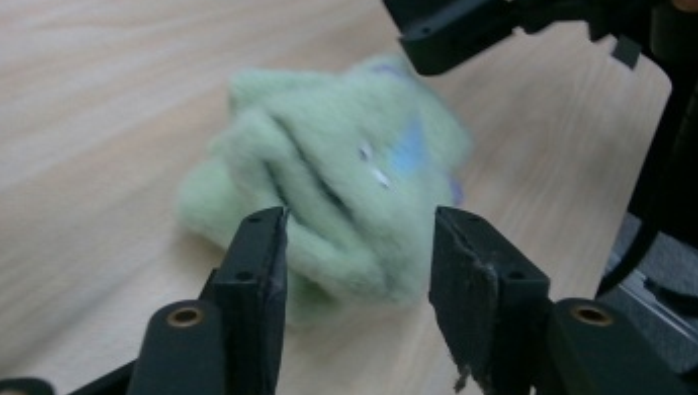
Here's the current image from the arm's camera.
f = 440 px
Estimate depth: the surface at x=270, y=325.
7.6 centimeters
For this image, determine the depth of the surface at x=474, y=130.
24.4 centimeters
Which sits in front relative to the camera, the surface at x=549, y=163 or the surface at x=104, y=150?
the surface at x=104, y=150
What's the distance from my viewpoint to the surface at x=187, y=122?
18.3 centimeters
what is distance between the surface at x=270, y=325 and the surface at x=104, y=150
12.4 centimeters
Find the distance between the surface at x=599, y=27 and the camera.
14.8 centimeters
What's the depth of the surface at x=11, y=264 in this frame?
12.8 centimeters
